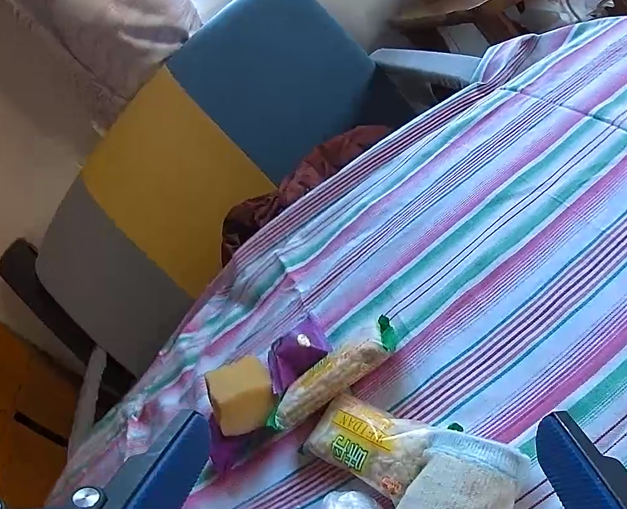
The point at <500, 113> and the point at <324, 95>: which of them is farther from the lens? Tell me briefly.
The point at <324, 95>, I'd say.
Depth to the point at <312, 315>, please. Measure in inches. Tell me briefly.
Approximately 14.6 inches.
Estimate how far from the lens the point at <225, 200> is. Measure in inches. Tell me briefly.
That's 37.4 inches.
For the point at <383, 462> and the point at <538, 12>, which is farther from the camera? Tell me briefly.
Farther: the point at <538, 12>
